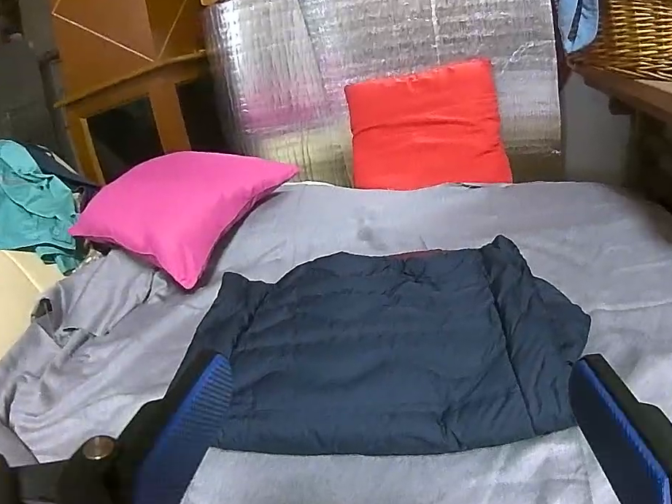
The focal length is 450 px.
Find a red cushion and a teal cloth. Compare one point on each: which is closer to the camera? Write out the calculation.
Red cushion: pixel (423, 129), depth ~ 114.0 cm
Teal cloth: pixel (14, 201), depth ~ 78.5 cm
Comparison: 78.5 < 114.0
Closer: teal cloth
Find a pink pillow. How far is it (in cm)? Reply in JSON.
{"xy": [168, 211], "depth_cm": 79.5}
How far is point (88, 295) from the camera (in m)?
0.757
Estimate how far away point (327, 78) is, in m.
1.244
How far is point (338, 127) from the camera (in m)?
1.311
